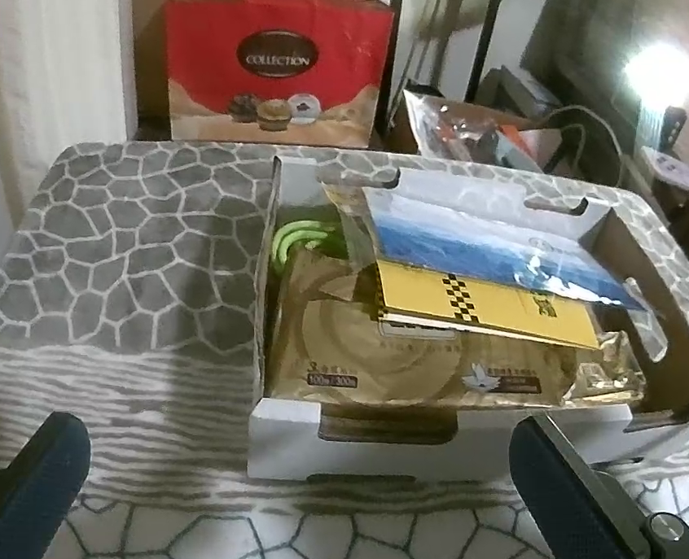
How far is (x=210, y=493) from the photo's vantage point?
210 millimetres

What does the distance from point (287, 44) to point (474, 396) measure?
0.613 metres

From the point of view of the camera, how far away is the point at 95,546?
0.178 m

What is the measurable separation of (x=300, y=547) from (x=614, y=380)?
199 millimetres

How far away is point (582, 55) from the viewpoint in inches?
38.94

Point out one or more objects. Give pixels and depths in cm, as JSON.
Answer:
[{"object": "grey stone-pattern cloth", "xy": [139, 240], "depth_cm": 32.2}, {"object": "white cardboard box", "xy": [293, 443], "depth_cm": 18.8}, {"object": "yellow packet", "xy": [482, 304], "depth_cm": 22.7}]

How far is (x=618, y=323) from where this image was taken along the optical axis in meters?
0.300

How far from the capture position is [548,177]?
18.60 inches

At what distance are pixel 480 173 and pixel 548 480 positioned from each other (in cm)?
39.5

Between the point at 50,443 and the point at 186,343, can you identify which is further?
the point at 186,343

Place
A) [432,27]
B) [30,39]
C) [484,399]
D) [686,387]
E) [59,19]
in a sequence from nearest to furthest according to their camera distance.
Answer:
[484,399] → [686,387] → [30,39] → [59,19] → [432,27]

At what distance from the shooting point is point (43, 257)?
298 mm

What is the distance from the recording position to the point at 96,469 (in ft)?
0.676

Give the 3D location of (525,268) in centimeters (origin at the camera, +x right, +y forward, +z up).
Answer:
(9.9, 26.2, 0.6)

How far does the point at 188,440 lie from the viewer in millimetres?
228

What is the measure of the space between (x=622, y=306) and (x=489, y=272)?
0.092 meters

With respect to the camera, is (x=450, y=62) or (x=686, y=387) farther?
(x=450, y=62)

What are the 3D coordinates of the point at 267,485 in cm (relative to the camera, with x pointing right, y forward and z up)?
(-3.4, 21.8, -9.6)
